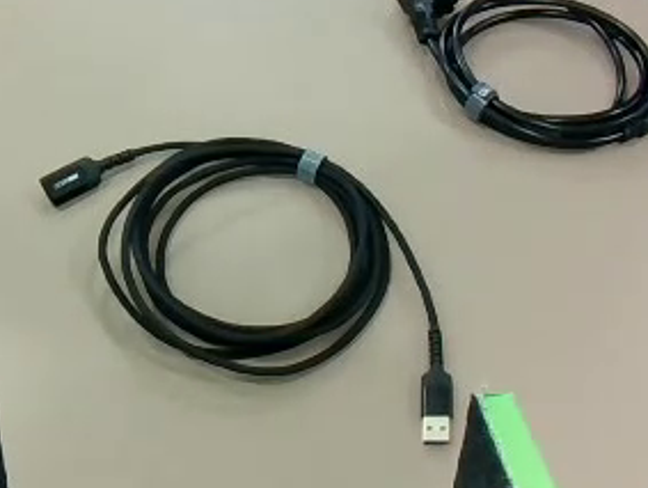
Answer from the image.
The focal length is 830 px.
Is the spot at x=149, y=35 or is the spot at x=573, y=470 the farther one from the camera? -> The spot at x=149, y=35
what is distance of the spot at x=143, y=427 to the camera
(in inches) -> Roughly 14.6 in
distance from the spot at x=149, y=35 to the spot at x=573, y=470, in inches? -> Roughly 14.8 in
Give me the range from the camera to the spot at x=514, y=344. (in inches) -> Roughly 16.2 in
Work out how far the spot at x=10, y=51 is from the camera's viewpoint. (in inches) -> Roughly 20.5 in
Estimate the distance between the camera and the spot at x=436, y=441. (in inches) -> Roughly 14.7 in
Tell me the distance from the viewpoint to the spot at x=312, y=347. (in inches) -> Roughly 15.8 in
